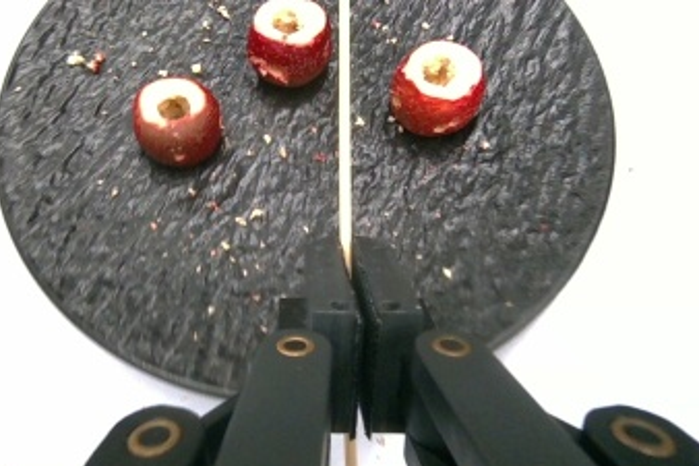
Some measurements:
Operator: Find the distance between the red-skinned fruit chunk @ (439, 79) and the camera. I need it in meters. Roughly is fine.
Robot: The red-skinned fruit chunk @ (439, 79) lies at roughly 0.15 m from the camera.
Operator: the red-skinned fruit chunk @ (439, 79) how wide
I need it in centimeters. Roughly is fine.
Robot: The width of the red-skinned fruit chunk @ (439, 79) is 3 cm.
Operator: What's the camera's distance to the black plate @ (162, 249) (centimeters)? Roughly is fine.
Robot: The black plate @ (162, 249) sits 14 cm from the camera.
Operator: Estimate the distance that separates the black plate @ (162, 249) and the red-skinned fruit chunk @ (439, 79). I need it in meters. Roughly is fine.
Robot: The distance from the black plate @ (162, 249) to the red-skinned fruit chunk @ (439, 79) is 0.11 m.
